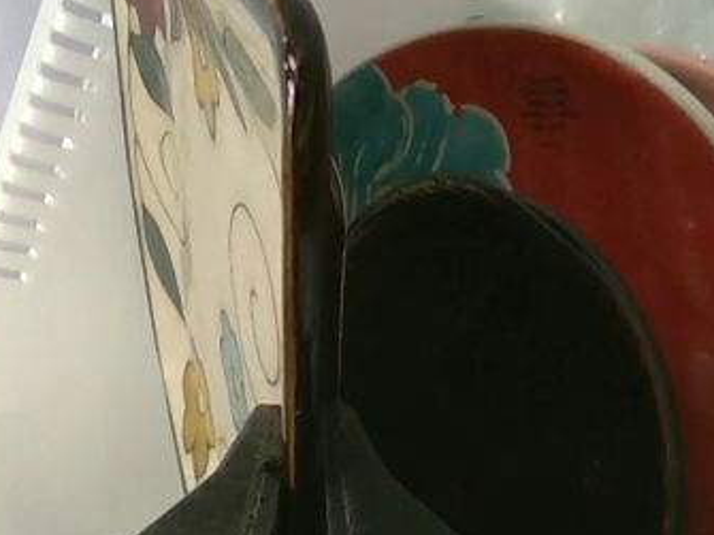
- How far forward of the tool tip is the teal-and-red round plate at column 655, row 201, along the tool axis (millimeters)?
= 64
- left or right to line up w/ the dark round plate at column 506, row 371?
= right
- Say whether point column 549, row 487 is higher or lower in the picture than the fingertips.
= lower
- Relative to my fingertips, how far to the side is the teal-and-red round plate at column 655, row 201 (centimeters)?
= 8.0 right
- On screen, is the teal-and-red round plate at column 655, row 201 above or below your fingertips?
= above
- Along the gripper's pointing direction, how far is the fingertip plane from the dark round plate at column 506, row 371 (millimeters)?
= 46
